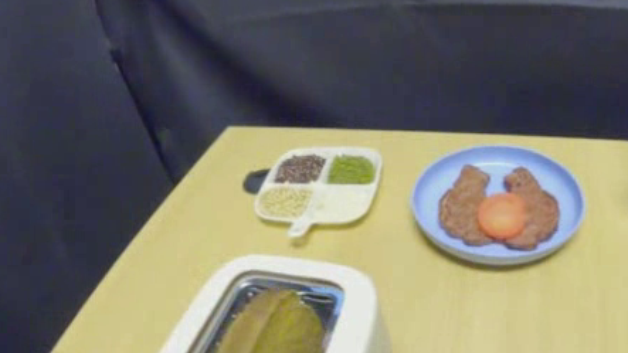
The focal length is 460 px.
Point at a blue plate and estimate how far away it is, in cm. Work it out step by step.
Position in the image: (492, 158)
Edge pixels: (411, 206), (584, 206)
Apparent span = 584 - 411 = 173 px
True span ~ 21.7 cm
Distance from the camera = focal length * true span / apparent span = 460 * 21.7 / 173 = 57.7 cm
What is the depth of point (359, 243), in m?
0.537
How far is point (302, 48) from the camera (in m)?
0.758
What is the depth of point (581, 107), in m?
0.752
